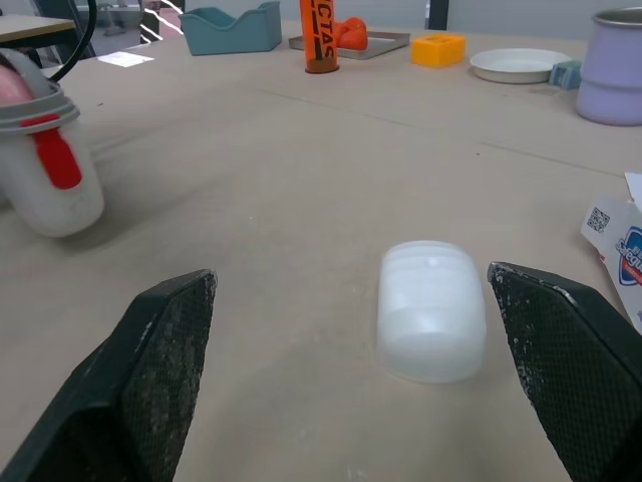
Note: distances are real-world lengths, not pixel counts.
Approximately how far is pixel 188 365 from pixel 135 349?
19 millimetres

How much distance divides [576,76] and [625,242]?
28.0cm

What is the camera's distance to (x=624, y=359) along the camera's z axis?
0.192 ft

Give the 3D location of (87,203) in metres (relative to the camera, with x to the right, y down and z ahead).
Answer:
(-0.129, -0.021, 0.217)

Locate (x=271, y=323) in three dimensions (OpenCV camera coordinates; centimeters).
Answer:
(-2.0, 3.4, 16.0)

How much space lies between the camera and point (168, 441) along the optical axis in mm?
68

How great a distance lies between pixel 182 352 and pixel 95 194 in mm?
183

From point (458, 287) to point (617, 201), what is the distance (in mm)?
84

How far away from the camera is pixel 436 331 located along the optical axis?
0.128m

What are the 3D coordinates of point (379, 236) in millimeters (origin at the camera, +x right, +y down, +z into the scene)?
(31, -2, 201)

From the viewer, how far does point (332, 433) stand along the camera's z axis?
119 millimetres

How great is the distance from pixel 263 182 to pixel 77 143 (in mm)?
106

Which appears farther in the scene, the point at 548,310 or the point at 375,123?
the point at 375,123

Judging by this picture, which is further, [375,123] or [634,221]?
[375,123]

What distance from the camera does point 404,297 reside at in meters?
0.133

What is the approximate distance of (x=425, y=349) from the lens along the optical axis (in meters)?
0.129

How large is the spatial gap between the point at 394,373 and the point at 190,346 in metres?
0.078

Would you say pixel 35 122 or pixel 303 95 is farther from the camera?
pixel 303 95

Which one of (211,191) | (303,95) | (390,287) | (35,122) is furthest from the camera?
(303,95)

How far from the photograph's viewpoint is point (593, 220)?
0.174 m

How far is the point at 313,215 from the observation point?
0.222 m

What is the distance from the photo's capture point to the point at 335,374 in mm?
137

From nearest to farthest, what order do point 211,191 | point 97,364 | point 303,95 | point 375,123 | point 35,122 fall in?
point 97,364 → point 35,122 → point 211,191 → point 375,123 → point 303,95
